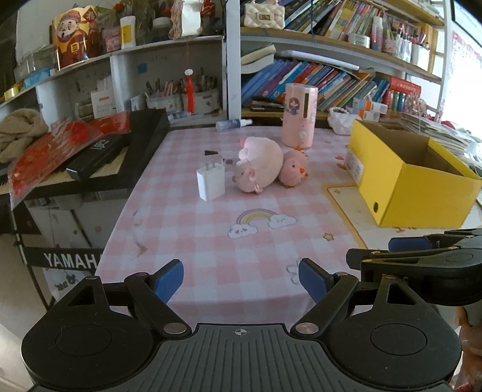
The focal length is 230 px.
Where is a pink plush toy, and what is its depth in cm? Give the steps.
Position in the image: (258, 168)
Opposite edges: (238, 161), (280, 170)
Apparent size = sqrt((280 - 238)^2 + (170 - 161)^2) = 43 px
Actual size: about 7.5 cm
Depth = focal length * actual size / apparent size = 230 * 7.5 / 43 = 40.1 cm
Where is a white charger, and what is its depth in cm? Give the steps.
Position in the image: (211, 178)
Opposite edges: (210, 163), (211, 199)
Apparent size = sqrt((211 - 210)^2 + (199 - 163)^2) = 36 px
Actual size: about 6.1 cm
Depth = focal length * actual size / apparent size = 230 * 6.1 / 36 = 39.0 cm
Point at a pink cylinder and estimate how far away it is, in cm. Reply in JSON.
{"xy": [302, 97], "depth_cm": 47.8}
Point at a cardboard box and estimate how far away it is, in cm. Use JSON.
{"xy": [410, 183], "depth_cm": 26.6}
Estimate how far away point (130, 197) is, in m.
0.385
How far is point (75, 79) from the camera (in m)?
0.733
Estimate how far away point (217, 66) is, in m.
0.797
